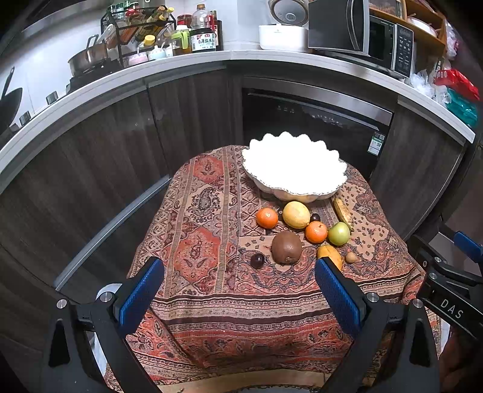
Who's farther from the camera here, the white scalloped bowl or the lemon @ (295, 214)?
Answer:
When the white scalloped bowl and the lemon @ (295, 214) are compared by camera distance, the farther is the white scalloped bowl.
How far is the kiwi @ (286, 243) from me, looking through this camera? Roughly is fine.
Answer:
From the lens, the kiwi @ (286, 243) is about 32 centimetres away.
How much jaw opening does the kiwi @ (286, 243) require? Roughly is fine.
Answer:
A gripper closing on the kiwi @ (286, 243) needs an opening of about 6 centimetres.
